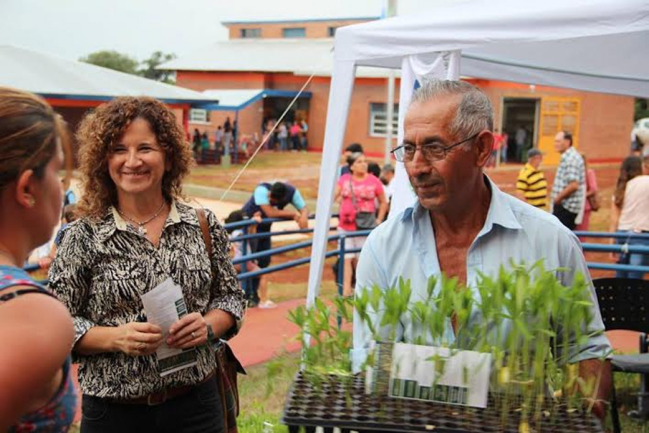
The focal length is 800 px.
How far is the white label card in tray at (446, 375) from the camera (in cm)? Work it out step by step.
Endpoints: (390, 368), (490, 380)
Actual span ≈ 21.2 cm
Span in the image = √((490 − 390)² + (380 − 368)²) = 101 px
Distance = focal length × actual span ÷ span in the image = 800 × 21.2 ÷ 101 = 167.9 cm
